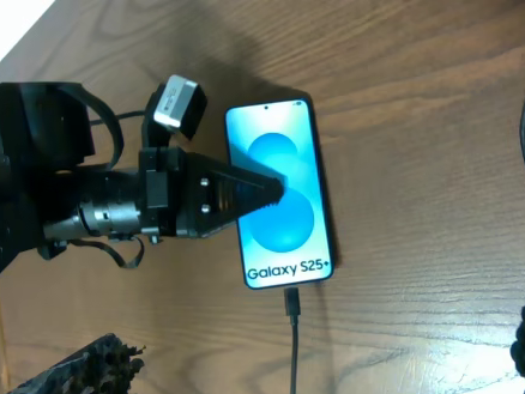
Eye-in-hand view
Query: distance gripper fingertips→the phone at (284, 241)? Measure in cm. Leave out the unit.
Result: 24.2
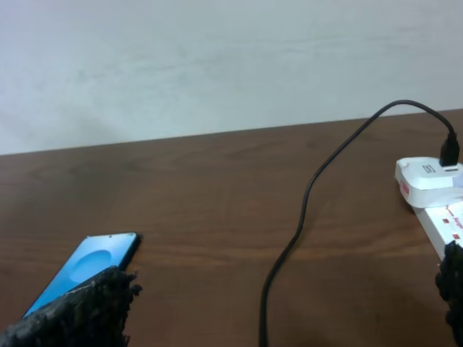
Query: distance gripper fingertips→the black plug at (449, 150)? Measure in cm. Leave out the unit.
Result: 29.6
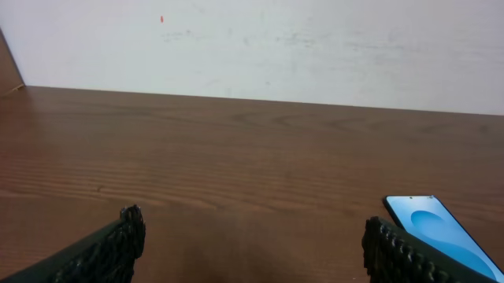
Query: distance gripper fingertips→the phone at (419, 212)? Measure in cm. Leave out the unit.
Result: 31.5
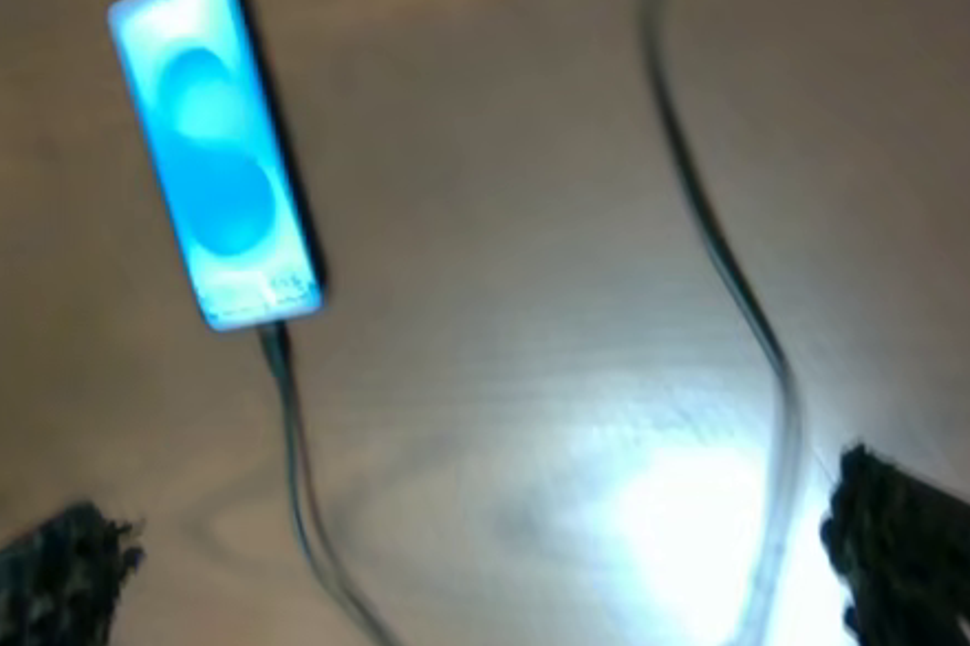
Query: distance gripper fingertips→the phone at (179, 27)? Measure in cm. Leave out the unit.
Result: 29.3
